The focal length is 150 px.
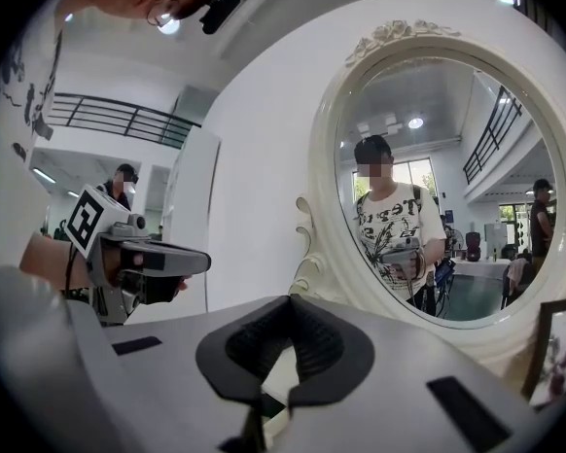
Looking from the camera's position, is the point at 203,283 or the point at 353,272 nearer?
the point at 353,272

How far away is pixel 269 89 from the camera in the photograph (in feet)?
1.981

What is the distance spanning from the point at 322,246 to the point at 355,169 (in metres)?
0.174

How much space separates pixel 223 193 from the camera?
0.861 meters

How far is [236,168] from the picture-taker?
0.751 meters

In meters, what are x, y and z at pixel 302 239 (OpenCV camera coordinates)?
(0.050, 0.034, 0.370)

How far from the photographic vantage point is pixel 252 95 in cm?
75.8

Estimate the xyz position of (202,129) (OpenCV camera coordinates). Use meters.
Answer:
(-0.679, -0.802, 1.015)

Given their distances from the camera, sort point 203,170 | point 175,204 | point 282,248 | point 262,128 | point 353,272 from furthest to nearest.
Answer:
point 203,170 > point 175,204 > point 262,128 > point 282,248 > point 353,272

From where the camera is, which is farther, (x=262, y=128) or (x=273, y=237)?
(x=262, y=128)

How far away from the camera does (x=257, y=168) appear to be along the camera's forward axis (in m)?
0.586

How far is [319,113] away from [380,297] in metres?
0.399

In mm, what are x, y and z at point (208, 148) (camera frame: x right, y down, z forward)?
(-620, -641, 1062)

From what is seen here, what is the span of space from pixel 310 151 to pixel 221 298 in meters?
0.862

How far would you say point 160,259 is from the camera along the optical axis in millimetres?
132

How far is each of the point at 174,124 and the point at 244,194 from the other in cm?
340.4

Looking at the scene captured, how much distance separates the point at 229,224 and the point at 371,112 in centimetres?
72.1

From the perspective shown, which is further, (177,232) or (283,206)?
(177,232)

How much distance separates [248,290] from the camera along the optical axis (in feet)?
1.830

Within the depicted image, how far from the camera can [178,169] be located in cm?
100.0

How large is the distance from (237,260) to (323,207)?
50.3 centimetres

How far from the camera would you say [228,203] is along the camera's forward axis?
785mm

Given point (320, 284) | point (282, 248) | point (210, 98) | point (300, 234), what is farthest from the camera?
point (210, 98)
